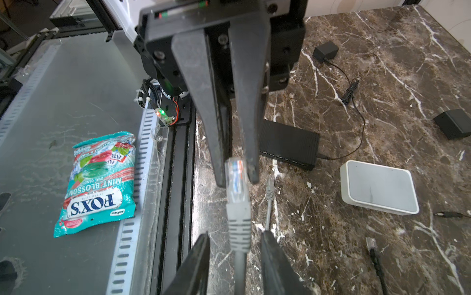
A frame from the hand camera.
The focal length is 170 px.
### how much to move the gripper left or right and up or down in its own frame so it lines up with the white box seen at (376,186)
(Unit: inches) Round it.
Right 9 inches and down 4 inches

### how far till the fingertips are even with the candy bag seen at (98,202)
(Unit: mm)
Approximately 154 millimeters

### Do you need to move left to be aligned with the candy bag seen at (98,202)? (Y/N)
Y

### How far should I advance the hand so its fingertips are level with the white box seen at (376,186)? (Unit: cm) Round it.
Approximately 15 centimeters

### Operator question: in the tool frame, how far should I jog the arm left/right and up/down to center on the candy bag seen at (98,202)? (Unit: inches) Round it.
Left 9 inches and down 5 inches

